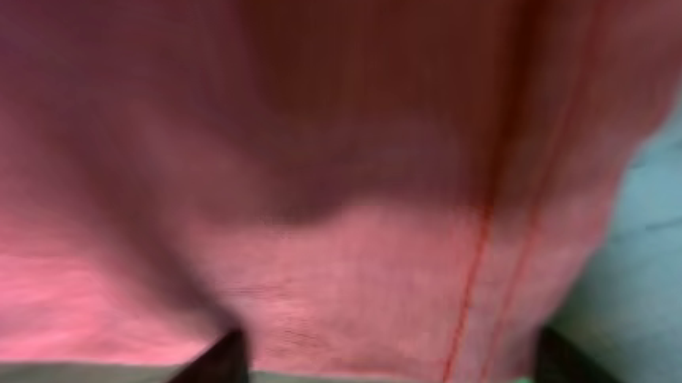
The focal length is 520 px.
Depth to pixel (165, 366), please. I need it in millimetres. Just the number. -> 122
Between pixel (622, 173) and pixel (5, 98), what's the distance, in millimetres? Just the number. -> 81
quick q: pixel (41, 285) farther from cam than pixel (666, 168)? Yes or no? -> Yes
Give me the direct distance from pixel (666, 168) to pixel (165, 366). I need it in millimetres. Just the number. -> 110
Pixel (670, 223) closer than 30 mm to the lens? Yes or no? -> No
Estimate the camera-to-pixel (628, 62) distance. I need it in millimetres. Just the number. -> 54
